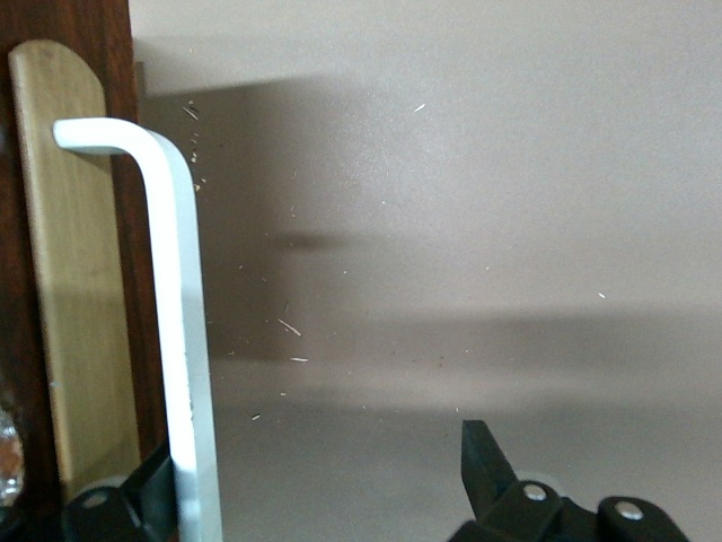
[INFO] handle bar (x, y): 182,339
[INFO] range to pixel 465,159: 9 inches
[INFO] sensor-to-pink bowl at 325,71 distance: not in the image
